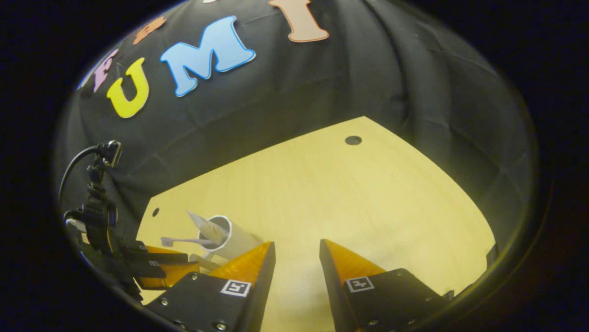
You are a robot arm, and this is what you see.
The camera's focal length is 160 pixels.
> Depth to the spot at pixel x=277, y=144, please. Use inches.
24.2 in
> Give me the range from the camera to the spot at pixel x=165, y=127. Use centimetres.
49.7 cm
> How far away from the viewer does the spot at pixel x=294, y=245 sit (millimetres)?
267 mm
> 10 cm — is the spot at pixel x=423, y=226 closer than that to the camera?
Nope
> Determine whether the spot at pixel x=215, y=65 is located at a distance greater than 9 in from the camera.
Yep
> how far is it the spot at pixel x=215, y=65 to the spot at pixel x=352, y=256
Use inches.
26.3 in
